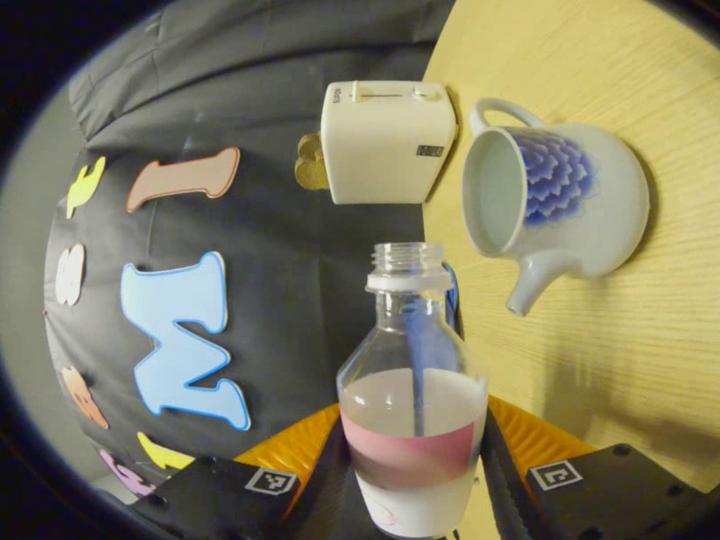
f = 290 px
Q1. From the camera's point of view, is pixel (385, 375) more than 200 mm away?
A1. no

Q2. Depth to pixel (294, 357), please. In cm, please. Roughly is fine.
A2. 48 cm

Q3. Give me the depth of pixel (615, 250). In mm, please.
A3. 85 mm

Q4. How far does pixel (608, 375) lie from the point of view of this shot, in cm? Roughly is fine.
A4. 10 cm

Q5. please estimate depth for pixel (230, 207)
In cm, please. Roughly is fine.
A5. 53 cm

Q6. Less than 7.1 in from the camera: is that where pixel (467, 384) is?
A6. yes

